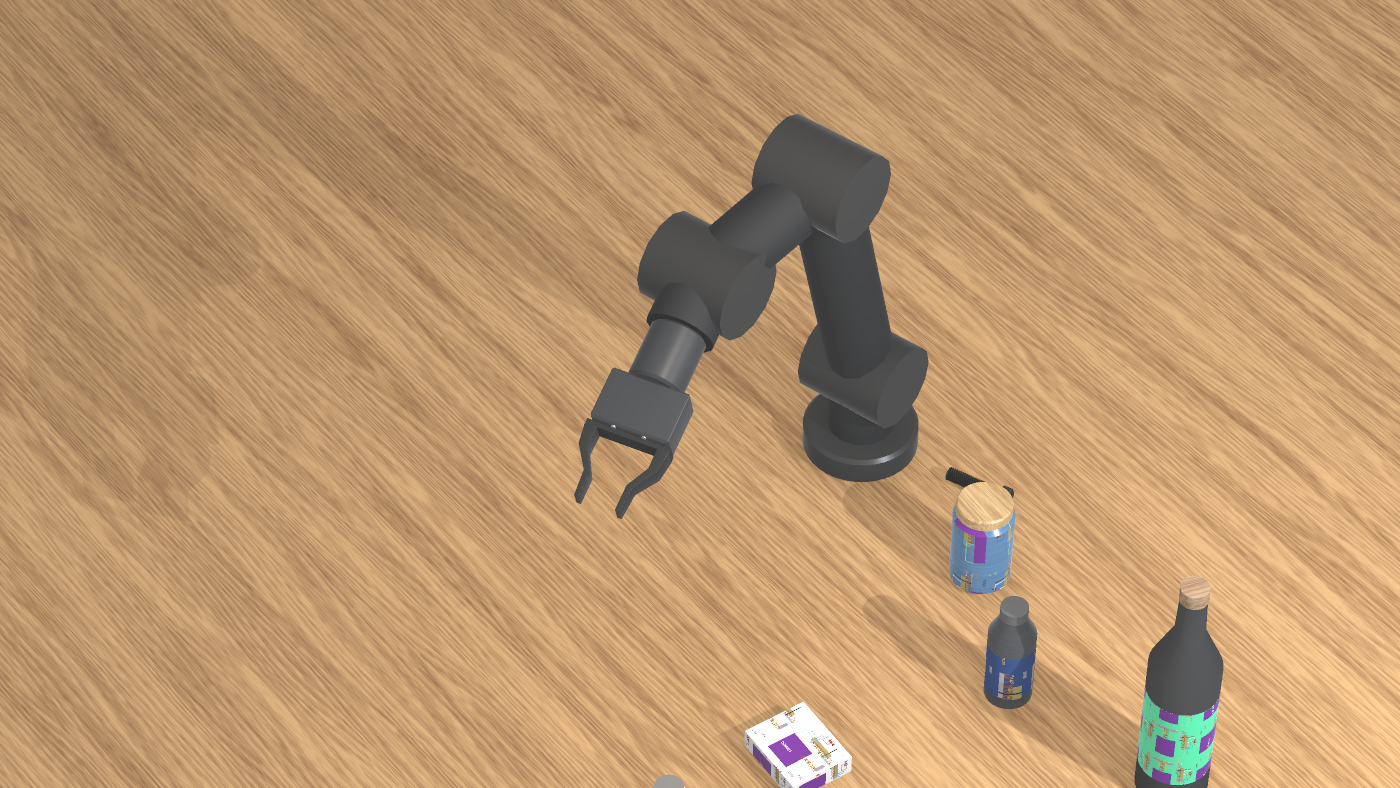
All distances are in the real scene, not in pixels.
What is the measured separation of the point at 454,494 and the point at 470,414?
0.123m

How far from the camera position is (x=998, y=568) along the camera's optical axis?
4762 millimetres

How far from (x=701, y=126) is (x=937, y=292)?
392 millimetres

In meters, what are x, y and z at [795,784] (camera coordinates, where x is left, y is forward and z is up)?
(-0.098, 4.576, -0.402)

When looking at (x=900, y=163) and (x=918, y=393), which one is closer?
(x=918, y=393)

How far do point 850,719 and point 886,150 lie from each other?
2.902ft

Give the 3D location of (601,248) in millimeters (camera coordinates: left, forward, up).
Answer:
(114, 5166, 169)

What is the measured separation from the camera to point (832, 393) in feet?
15.899

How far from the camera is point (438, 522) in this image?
191.47 inches

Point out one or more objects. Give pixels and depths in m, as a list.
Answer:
- box (798, 749): 4.608 m

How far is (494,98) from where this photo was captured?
5348 millimetres

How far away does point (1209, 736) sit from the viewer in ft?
14.840

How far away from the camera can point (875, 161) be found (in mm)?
4524

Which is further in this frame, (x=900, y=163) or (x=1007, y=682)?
(x=900, y=163)

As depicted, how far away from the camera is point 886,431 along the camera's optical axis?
4.901 m

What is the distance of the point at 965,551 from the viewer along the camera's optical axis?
4746mm

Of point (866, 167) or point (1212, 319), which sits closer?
point (866, 167)

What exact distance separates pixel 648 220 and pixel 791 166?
69.3 centimetres
